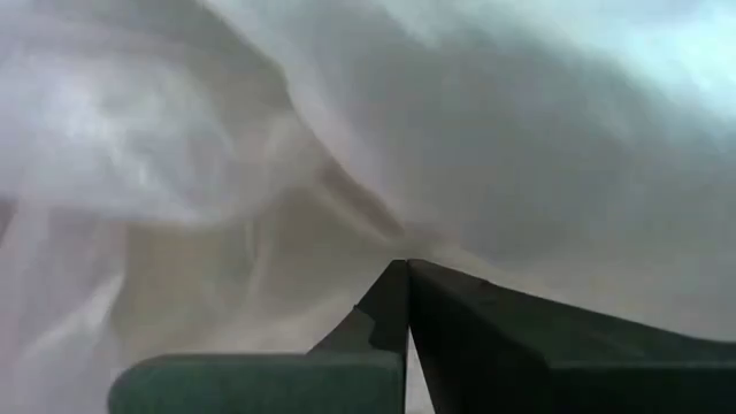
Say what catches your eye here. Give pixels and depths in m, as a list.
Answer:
- pale lilac bag (344, 150): 0.153 m

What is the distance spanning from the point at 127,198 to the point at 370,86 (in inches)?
4.44

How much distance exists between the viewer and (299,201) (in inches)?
6.05

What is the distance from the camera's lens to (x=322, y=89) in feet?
0.496

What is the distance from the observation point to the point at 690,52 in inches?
6.62

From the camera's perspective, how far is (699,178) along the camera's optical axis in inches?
6.68

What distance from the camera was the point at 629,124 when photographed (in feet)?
0.550

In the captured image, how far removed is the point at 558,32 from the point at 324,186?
0.122m

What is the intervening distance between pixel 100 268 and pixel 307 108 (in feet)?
0.387

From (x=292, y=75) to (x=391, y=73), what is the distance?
4.0 cm

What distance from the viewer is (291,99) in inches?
5.99

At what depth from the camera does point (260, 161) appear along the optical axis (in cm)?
15.3

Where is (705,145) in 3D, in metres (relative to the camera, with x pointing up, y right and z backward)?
(0.029, 0.153, -0.167)

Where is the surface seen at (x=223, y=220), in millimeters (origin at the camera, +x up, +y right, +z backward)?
(-5, -61, -157)

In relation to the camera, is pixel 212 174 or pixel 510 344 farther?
pixel 212 174

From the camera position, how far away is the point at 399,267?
9.9 cm
